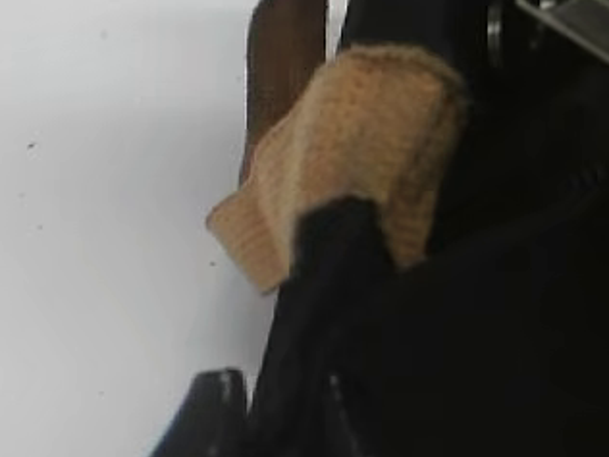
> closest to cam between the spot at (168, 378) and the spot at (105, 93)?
spot at (168, 378)
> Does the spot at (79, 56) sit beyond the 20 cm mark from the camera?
Yep.
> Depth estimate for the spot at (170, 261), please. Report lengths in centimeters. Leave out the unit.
35.7
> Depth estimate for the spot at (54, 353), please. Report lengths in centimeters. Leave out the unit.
34.6
